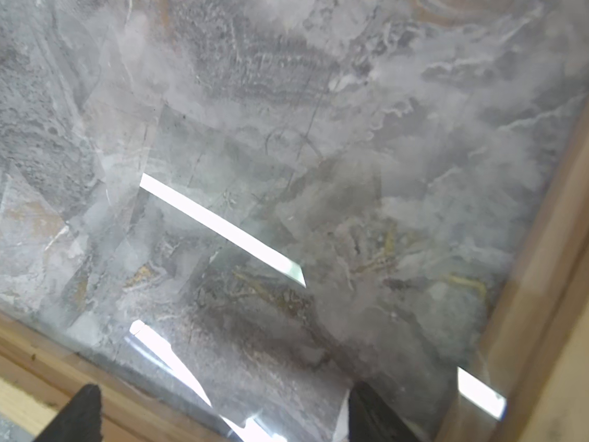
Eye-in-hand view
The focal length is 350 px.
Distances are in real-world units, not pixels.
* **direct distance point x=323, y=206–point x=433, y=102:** 41 millimeters.
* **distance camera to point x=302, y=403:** 120 millimeters.
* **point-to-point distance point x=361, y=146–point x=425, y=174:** 19 millimeters.
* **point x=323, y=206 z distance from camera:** 112 millimeters.
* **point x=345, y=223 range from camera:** 112 millimeters.
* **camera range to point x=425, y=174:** 109 millimeters.
